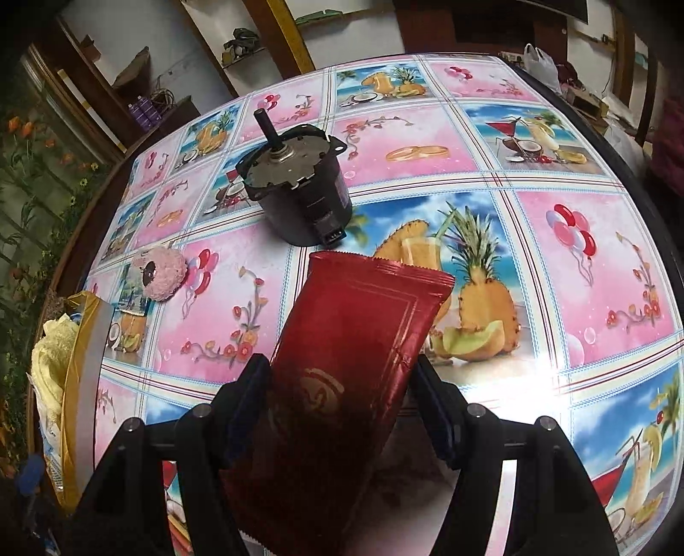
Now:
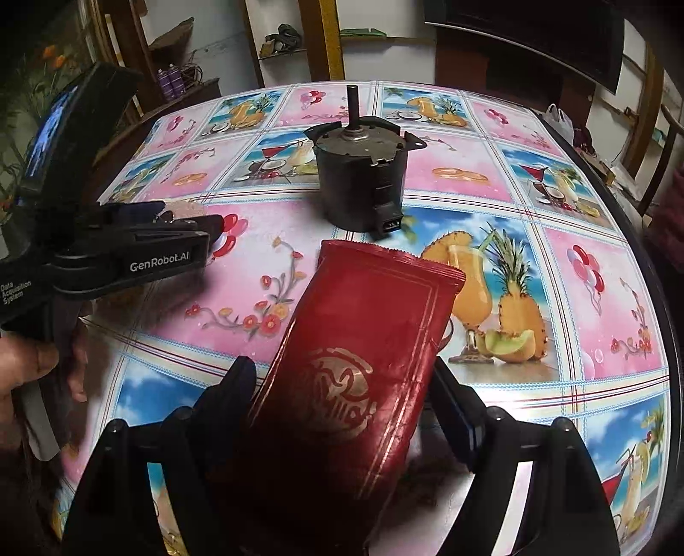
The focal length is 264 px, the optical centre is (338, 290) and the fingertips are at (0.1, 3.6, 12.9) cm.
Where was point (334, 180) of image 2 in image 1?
[271, 206]
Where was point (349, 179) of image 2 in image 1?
[280, 204]
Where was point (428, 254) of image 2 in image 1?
[380, 254]
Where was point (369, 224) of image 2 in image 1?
[316, 237]
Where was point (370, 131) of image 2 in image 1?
[296, 144]
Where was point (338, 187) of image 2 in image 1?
[276, 212]
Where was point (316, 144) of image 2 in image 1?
[247, 176]
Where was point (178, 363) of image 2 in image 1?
[183, 394]
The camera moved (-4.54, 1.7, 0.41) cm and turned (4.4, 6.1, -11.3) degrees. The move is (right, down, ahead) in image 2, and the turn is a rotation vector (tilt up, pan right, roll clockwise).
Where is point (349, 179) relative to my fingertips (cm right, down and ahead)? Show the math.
In image 1: (280, 204)
Lens distortion: small
With the camera's turn undone = (280, 204) rotated by (-4.4, -6.1, 11.3) degrees = (268, 212)
Disparity in x = 268 - 349 = -81 px
Pixels from centre = 268 - 338 = -70 px
Depth = (focal length × move right - pixels from centre × move ahead) / disparity = (264 × (-4.54) - (-70) × 0.41) / (-81) = (-1198.56 - (-28.7)) / (-81) = -1169.86 / (-81) = 14.4 cm
Right of the camera ≈ 0.6 cm
Down from the camera ≈ -6.4 cm
Offset = (right, down, depth) - fingertips = (0.6, -6.4, 14.4) - (0.1, 3.6, 12.9) = (0.5, -10.0, 1.5) cm
Would the fingertips close on that exact spot? no
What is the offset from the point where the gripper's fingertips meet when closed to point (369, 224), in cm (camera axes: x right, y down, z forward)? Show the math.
In image 1: (316, 237)
Lens distortion: small
With the camera's turn undone = (316, 237) rotated by (-4.4, -6.1, 11.3) degrees = (297, 251)
Disparity in x = 297 - 369 = -72 px
Pixels from centre = 297 - 338 = -41 px
Depth = (focal length × move right - pixels from centre × move ahead) / disparity = (264 × (-4.54) - (-41) × 0.41) / (-72) = (-1198.56 - (-16.81)) / (-72) = -1181.75 / (-72) = 16.4 cm
Right of the camera = (x - centre x) × depth / focal length = (369 - 338) × 16.4 / 264 = 1.9 cm
Down from the camera = (y - centre y) × depth / focal length = (224 - 290) × 16.4 / 264 = -4.1 cm
Offset = (right, down, depth) - fingertips = (1.9, -4.1, 16.4) - (0.1, 3.6, 12.9) = (1.8, -7.7, 3.5) cm
Would the fingertips close on that exact spot? no
